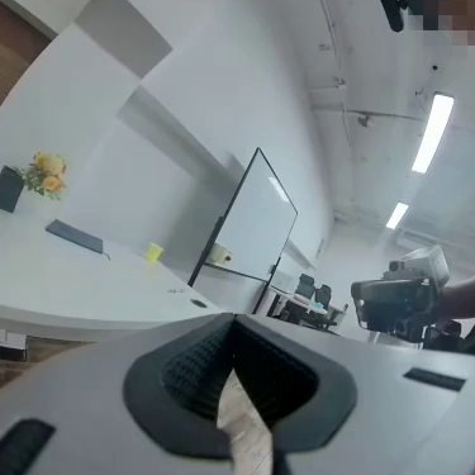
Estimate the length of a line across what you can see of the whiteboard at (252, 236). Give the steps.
Real size ≈ 88.5 cm
Endpoints: (237, 271), (278, 178)
Apparent size = √((278 − 237)² + (271 − 178)²) = 102 px
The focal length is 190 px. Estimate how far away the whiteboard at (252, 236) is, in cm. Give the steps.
Distance = focal length × real size / apparent size = 190 × 88.5 / 102 = 164.9 cm
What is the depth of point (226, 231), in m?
1.288
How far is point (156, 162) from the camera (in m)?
1.082
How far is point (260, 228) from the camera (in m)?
1.646
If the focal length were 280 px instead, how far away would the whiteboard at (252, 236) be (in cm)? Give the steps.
Distance = focal length × real size / apparent size = 280 × 88.5 / 102 = 242.9 cm
